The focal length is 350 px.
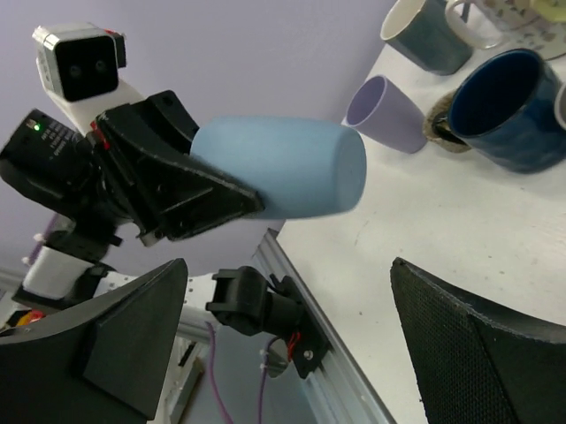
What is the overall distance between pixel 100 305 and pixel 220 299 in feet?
1.360

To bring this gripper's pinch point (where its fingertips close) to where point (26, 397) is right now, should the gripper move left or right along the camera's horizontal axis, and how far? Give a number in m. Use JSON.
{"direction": "left", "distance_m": 0.045}

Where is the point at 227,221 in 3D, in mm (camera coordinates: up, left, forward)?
(-2, 40, 223)

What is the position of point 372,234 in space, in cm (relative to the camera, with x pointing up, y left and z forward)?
(-2.5, -12.2, 51.3)

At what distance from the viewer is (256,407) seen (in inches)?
23.15

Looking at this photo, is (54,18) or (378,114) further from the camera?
(54,18)

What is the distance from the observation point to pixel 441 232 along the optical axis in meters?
0.406

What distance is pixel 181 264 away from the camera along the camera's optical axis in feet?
0.466

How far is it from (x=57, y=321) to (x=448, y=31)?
525 mm

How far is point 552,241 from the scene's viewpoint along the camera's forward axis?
30.0 centimetres

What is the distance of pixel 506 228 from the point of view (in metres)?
0.340

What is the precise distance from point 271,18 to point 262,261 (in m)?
0.508

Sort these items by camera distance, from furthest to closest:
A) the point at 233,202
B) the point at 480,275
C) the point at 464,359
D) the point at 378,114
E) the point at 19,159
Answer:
the point at 378,114, the point at 480,275, the point at 19,159, the point at 233,202, the point at 464,359

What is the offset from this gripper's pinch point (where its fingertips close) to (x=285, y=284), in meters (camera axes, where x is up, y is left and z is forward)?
(-0.106, 0.008, 0.491)

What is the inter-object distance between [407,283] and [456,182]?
336 millimetres

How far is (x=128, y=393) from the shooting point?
0.095 metres

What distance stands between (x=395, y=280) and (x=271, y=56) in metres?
0.664

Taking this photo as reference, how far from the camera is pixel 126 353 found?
3.69 inches

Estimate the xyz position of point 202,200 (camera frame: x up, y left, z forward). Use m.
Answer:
(0.011, 0.056, 0.224)

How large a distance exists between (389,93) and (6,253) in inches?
31.26

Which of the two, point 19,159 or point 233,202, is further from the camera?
point 19,159

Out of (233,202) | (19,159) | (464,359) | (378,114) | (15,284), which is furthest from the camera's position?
(15,284)

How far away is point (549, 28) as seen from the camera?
0.335 meters

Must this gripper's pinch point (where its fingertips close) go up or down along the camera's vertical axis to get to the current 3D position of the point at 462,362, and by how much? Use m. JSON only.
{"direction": "down", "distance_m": 0.019}

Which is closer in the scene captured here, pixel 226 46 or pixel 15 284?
pixel 226 46

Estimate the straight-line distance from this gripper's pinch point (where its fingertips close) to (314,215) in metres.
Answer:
0.066

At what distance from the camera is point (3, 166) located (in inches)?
10.19
